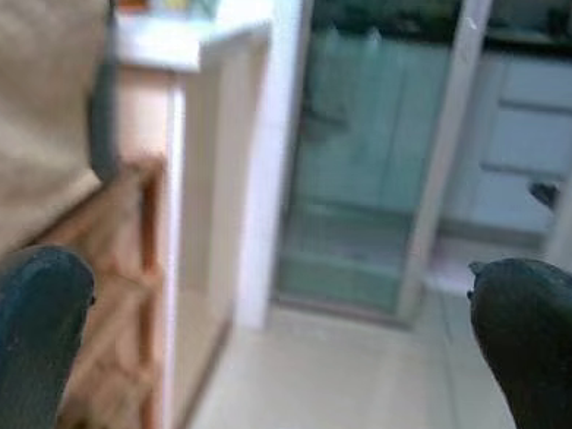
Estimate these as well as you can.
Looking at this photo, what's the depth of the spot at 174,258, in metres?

0.890 metres.

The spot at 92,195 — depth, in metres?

0.653 metres.

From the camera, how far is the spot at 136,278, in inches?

33.8 inches.

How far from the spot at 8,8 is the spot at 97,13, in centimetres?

13.1 centimetres.

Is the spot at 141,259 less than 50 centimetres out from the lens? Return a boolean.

False

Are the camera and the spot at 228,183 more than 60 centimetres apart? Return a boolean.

True

